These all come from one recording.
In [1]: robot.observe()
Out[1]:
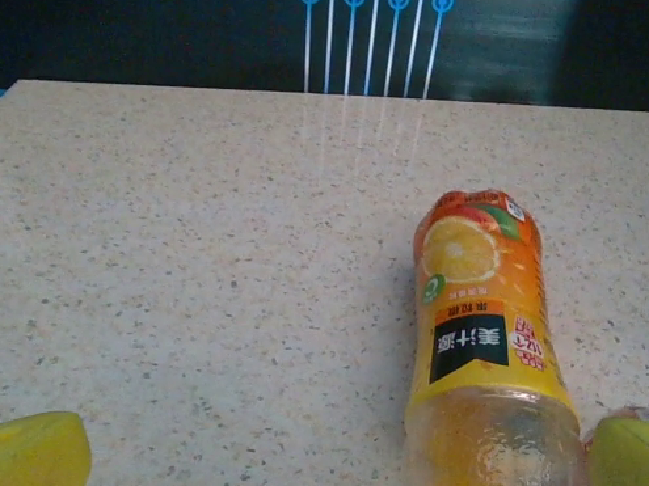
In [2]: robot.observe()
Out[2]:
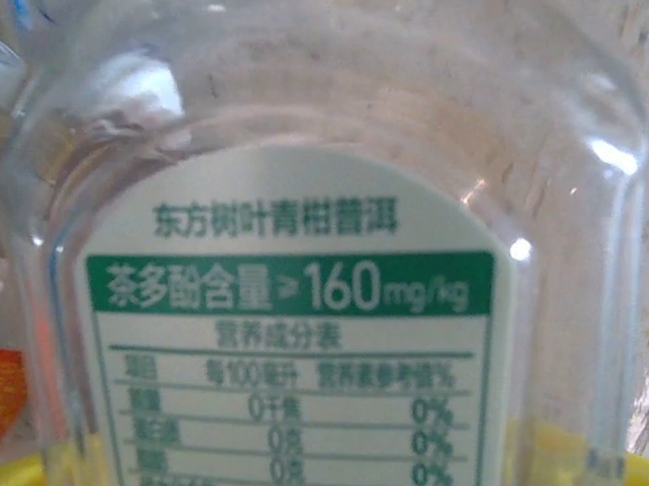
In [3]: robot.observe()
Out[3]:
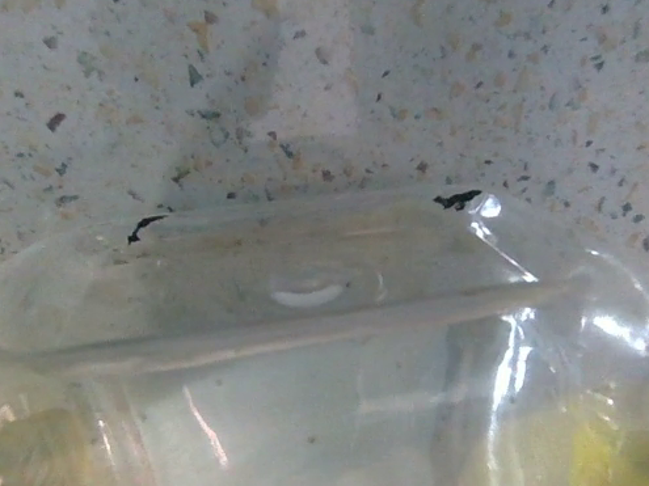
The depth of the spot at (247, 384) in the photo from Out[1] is 0.239 meters.
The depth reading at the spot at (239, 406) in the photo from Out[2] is 0.048 meters.
